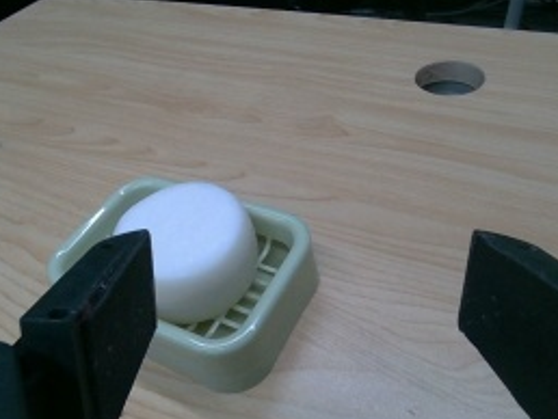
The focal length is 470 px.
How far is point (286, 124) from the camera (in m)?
0.342
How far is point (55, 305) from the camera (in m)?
0.070
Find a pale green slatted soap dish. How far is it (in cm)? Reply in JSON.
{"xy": [223, 348], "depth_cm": 18.9}
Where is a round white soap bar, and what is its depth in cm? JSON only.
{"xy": [195, 219], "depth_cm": 21.1}
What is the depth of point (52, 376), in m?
0.068
